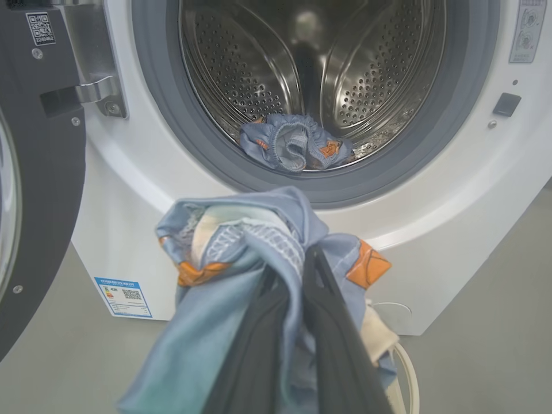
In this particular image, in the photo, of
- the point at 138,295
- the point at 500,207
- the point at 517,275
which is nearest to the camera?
the point at 500,207

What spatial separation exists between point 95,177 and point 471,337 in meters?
0.677

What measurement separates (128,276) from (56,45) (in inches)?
12.21

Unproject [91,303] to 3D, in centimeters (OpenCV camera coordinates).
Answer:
(-33.5, 17.6, 54.1)

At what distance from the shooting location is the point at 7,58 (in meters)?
0.181

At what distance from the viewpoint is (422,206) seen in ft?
1.090

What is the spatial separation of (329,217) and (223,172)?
14.3cm

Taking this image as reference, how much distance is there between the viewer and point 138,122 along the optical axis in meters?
0.292

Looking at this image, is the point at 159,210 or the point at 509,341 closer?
the point at 159,210

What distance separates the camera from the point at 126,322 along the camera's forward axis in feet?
1.698

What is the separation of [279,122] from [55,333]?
1.667 ft

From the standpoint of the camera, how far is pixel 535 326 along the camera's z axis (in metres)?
0.533

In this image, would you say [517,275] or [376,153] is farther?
[517,275]

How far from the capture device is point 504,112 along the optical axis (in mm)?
256

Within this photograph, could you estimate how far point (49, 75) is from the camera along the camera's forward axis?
20.9cm

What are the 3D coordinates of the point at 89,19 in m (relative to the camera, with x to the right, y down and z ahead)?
(-0.150, -0.151, 0.229)

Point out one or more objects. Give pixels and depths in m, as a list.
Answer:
- washing machine door (53, 190): 0.239 m
- white QR sticker (41, 27): 0.195 m

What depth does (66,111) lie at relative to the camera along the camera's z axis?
0.232 metres
